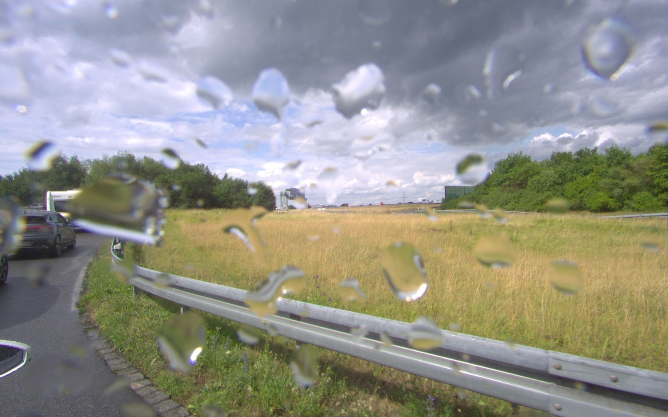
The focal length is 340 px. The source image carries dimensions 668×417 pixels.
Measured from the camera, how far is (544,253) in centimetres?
1592

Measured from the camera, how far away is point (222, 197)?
239ft

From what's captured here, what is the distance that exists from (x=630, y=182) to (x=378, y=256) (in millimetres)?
44939

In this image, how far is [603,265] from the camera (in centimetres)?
1237

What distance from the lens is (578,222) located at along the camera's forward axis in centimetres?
2737

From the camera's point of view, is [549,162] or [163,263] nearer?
[163,263]

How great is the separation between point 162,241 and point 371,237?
10.5 m

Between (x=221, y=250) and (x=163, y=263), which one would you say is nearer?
(x=163, y=263)

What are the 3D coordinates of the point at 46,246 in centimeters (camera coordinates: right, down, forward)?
(-933, 98, 1108)

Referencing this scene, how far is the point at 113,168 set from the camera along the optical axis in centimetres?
6814

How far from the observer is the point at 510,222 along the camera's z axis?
89.1ft

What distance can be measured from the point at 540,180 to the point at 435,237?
4464 centimetres

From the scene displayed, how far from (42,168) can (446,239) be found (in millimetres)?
75295

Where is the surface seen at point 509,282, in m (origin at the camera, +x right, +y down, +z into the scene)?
(4.28, 1.59, 8.36)

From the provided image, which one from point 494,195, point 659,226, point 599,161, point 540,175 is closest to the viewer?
point 659,226

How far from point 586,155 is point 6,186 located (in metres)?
103

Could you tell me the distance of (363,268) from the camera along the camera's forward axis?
9.77 meters

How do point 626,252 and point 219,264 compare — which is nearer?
point 219,264

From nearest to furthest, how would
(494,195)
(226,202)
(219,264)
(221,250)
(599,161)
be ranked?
(219,264), (221,250), (599,161), (494,195), (226,202)

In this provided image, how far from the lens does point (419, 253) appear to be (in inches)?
594

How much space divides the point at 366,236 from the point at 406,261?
664cm

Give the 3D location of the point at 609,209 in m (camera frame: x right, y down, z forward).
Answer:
(35.53, -0.74, 44.11)

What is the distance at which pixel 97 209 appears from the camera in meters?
22.7
